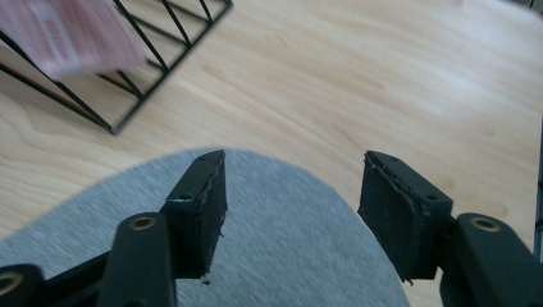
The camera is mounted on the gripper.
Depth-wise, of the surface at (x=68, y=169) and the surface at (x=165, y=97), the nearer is the surface at (x=68, y=169).
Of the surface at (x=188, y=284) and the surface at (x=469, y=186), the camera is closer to the surface at (x=188, y=284).
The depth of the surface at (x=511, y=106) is 24.3 centimeters.
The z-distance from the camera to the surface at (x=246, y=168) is 19.1 centimeters.
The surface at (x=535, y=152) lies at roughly 22.6 centimeters from the camera.
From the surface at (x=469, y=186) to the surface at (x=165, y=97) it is 24.0 centimeters.
